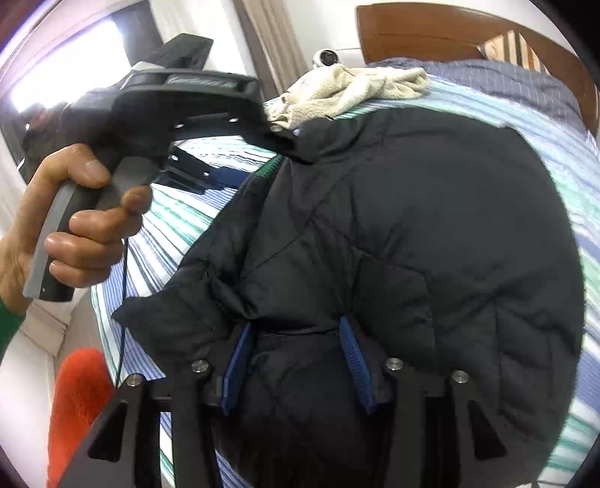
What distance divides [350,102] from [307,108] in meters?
0.121

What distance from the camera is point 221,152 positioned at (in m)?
0.546

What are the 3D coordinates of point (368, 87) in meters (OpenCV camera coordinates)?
(0.210, -0.481, 0.569)

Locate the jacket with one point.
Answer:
[412, 233]

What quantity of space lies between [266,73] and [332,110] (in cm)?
163.2

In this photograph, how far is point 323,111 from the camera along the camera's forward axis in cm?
52.4

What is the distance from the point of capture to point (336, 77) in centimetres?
58.4

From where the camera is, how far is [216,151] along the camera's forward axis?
0.571 meters

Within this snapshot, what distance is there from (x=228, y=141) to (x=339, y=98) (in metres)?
0.333

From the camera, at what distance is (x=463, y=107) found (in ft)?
1.937

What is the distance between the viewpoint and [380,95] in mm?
608

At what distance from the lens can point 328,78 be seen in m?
0.581

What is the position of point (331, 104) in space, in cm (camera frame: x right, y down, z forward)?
(8.4, -37.2, 53.7)

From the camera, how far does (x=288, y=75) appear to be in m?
1.739
